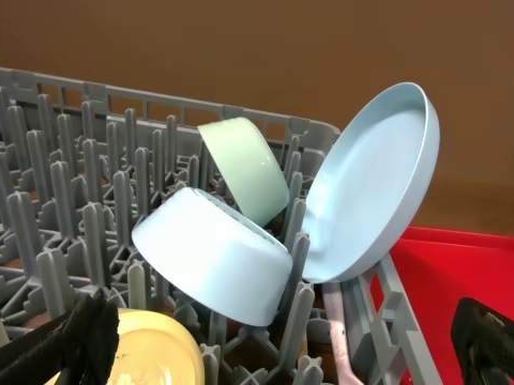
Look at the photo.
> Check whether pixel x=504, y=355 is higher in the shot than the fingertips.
no
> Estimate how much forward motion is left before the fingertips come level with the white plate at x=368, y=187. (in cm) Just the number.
22
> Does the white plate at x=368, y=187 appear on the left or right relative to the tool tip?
right
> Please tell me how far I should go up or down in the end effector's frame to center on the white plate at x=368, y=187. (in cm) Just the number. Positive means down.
6
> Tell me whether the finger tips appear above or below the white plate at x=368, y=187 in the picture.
below
